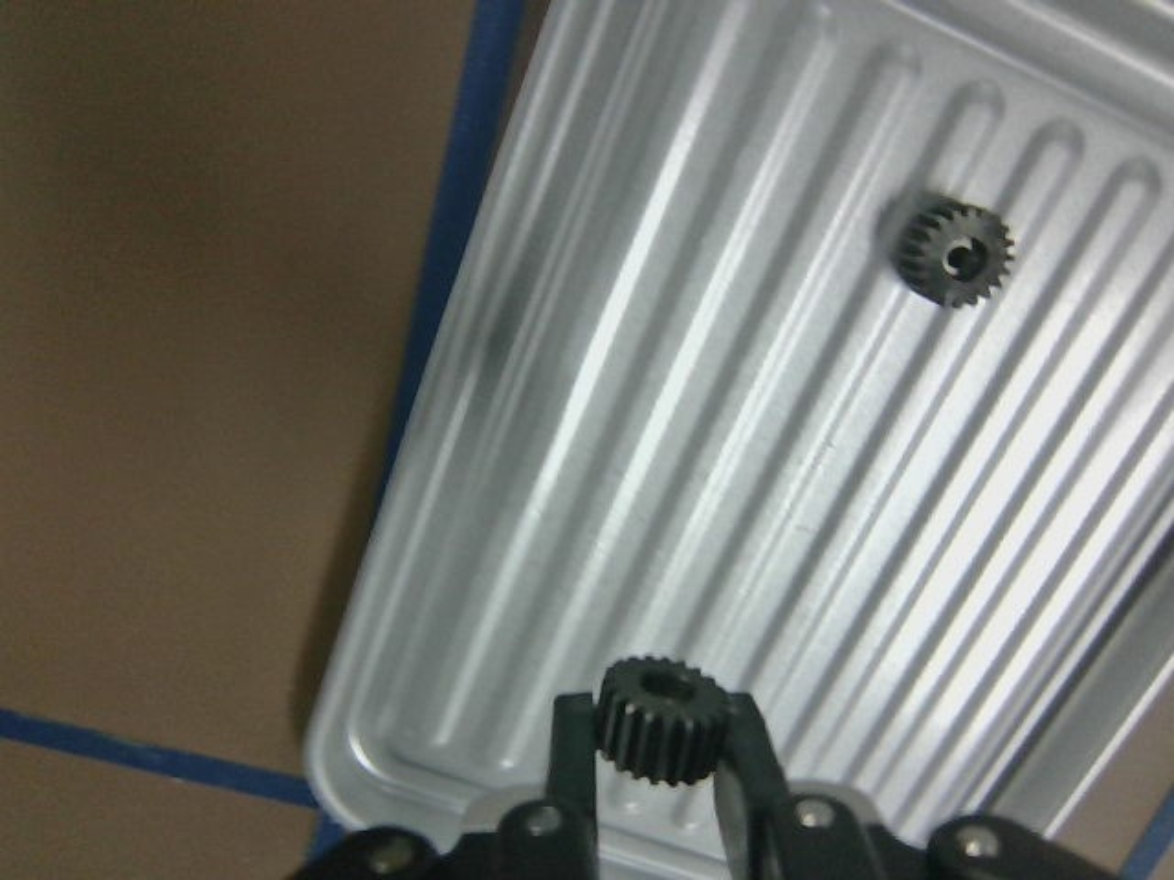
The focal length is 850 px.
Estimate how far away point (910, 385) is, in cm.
20.1
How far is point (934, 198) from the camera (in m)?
0.187
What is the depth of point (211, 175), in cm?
18.7
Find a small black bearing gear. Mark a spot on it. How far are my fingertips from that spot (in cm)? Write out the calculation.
Where the fingertips would meet: pixel (653, 747), depth ~ 16.0 cm
Small black bearing gear: pixel (663, 714), depth ~ 13.8 cm
Forward = object depth - fingertip depth = 13.8 - 16.0 = -2.2 cm
Right of the fingertips ~ 0.0 cm
Down from the fingertips ~ -1.3 cm
Total distance = sqrt(forward**2 + right**2 + down**2) = sqrt((-2.2)**2 + 0.0**2 + (-1.3)**2) = 2.6 cm
